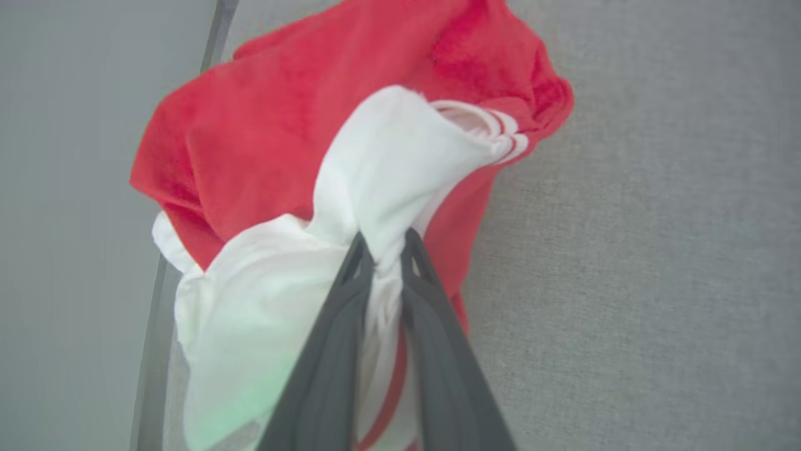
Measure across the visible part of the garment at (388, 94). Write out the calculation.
Real size ~ 23.6 cm
Opposite edges: (133, 184), (540, 41)
Size in the image = sqrt((540 - 133)**2 + (184 - 41)**2) = 431 px
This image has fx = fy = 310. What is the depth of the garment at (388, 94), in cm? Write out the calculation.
Distance = focal length * real size / size in the image = 310 * 23.6 / 431 = 17.0 cm
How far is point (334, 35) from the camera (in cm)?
15.8
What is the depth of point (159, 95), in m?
0.407
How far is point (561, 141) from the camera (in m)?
0.178
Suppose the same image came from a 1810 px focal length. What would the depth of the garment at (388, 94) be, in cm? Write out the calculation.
Distance = focal length * real size / size in the image = 1810 * 23.6 / 431 = 99.1 cm
